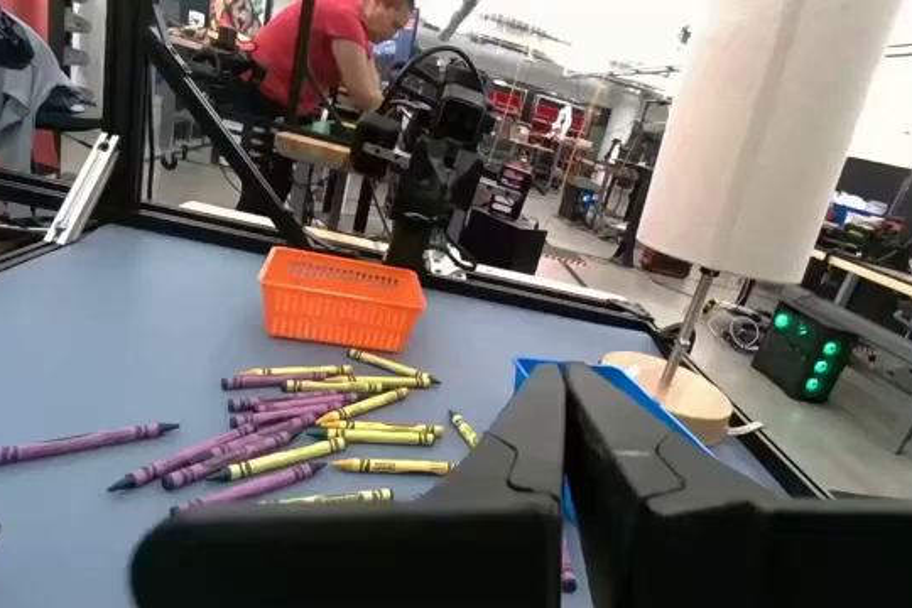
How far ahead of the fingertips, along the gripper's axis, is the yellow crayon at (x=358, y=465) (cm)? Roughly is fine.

20

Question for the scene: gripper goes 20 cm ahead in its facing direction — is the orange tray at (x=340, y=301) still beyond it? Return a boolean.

true

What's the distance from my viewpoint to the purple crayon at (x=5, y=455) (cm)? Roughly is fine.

29

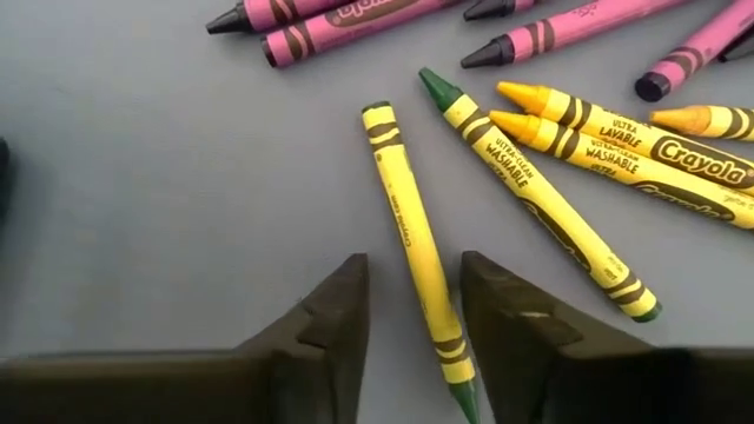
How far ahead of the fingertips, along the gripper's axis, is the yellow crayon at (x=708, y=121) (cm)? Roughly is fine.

1

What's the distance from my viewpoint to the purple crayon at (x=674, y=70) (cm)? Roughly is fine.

10

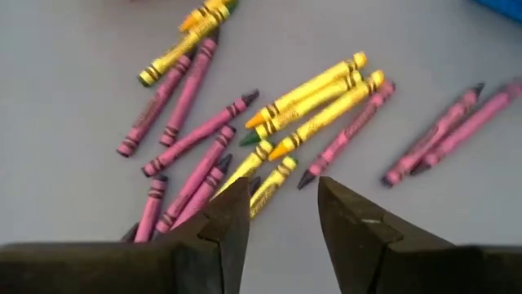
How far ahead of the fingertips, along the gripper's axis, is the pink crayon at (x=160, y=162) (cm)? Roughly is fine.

6

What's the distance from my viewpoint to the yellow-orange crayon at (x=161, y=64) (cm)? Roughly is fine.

18

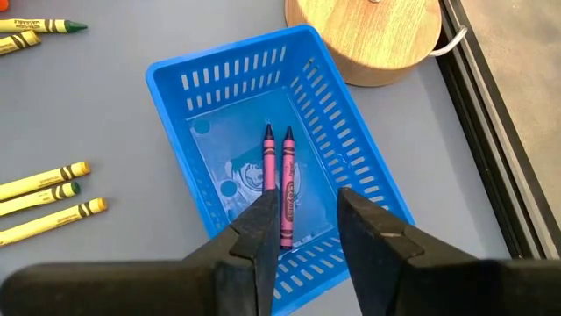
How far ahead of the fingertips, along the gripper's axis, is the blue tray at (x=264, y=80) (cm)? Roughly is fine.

13

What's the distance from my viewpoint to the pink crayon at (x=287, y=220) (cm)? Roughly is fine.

20

